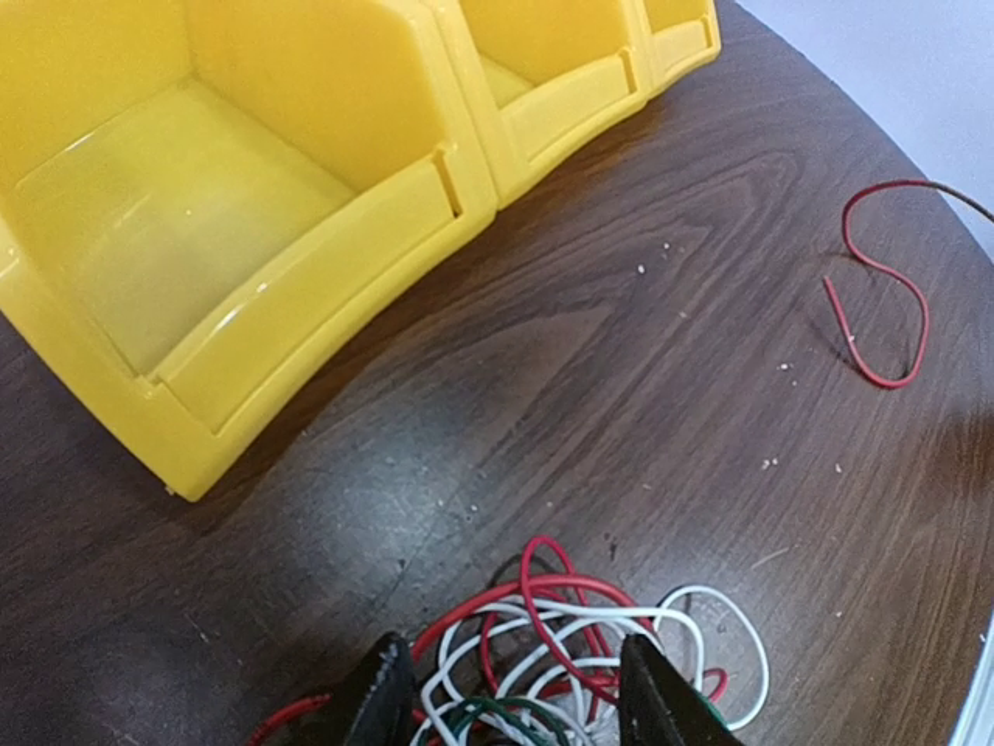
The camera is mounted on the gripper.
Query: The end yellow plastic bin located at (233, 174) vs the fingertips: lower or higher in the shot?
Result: higher
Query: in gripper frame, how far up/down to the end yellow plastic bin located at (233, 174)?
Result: 0.091 metres up
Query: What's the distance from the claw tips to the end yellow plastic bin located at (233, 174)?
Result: 0.183 metres
